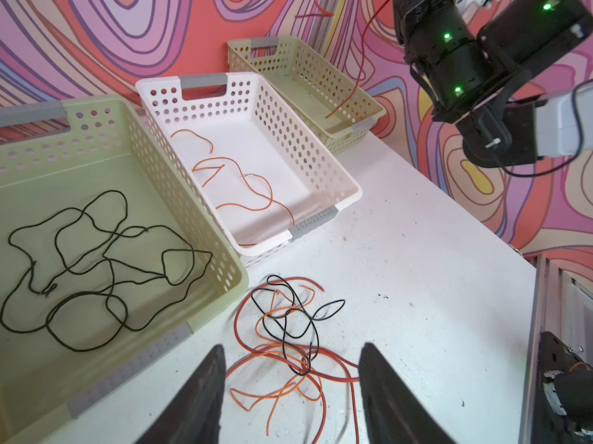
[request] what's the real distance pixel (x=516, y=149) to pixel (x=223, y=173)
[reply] about 380 mm
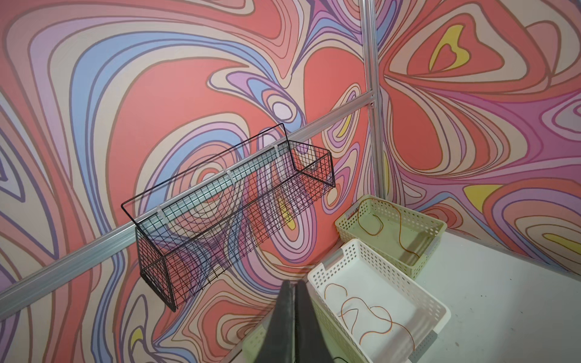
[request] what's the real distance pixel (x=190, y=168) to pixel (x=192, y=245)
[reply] about 177 mm
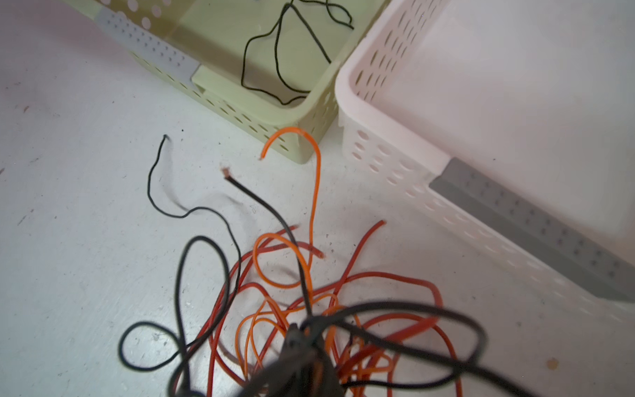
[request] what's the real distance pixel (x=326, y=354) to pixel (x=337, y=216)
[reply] about 117 mm
